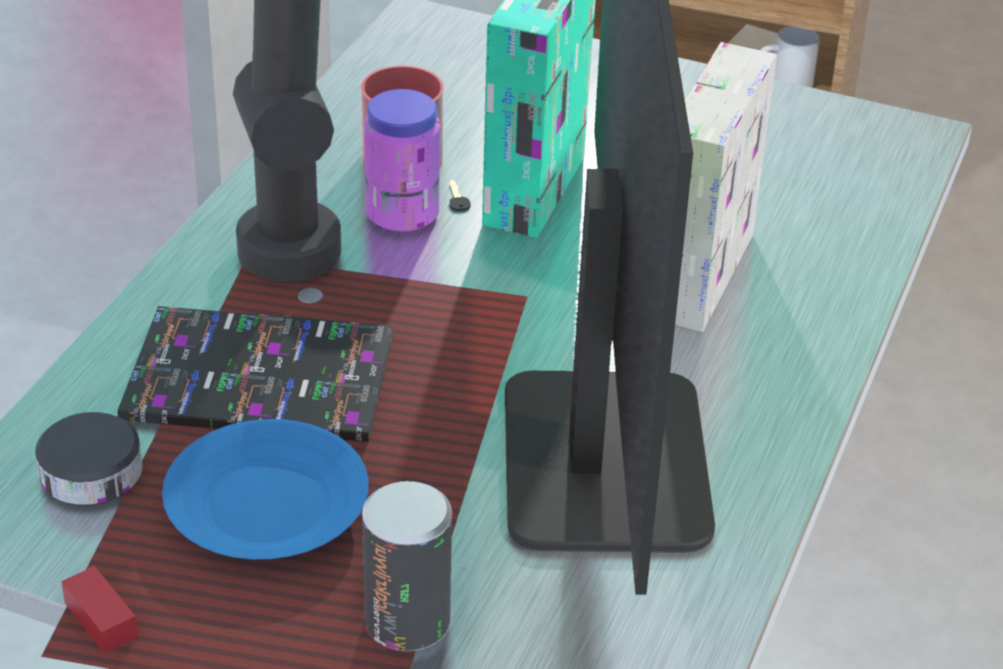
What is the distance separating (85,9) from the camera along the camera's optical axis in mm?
4101

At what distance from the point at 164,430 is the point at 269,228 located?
25.0 centimetres

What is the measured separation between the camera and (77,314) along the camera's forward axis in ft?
10.825

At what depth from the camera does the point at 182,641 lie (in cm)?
150.4

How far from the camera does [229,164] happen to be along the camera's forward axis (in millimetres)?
2990

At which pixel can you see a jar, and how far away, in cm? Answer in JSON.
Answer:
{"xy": [402, 160], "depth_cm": 187.4}

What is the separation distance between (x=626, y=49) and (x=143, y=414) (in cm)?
53.4

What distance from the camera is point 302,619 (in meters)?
1.525

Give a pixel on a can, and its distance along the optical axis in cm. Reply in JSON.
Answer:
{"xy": [88, 458], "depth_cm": 161.0}

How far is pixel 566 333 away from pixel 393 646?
1.387 feet

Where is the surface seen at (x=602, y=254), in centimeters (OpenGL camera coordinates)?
(7.7, 6.1, -150.9)

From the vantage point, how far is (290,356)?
1759 mm

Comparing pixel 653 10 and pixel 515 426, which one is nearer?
pixel 653 10

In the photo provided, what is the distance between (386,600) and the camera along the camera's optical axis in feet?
4.813

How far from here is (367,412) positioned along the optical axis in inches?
67.03

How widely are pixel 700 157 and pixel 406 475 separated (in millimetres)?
375

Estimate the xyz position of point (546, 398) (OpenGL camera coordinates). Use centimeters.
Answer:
(3.9, -5.6, -172.6)

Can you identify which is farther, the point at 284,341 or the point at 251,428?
the point at 284,341

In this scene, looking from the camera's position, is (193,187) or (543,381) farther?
(193,187)
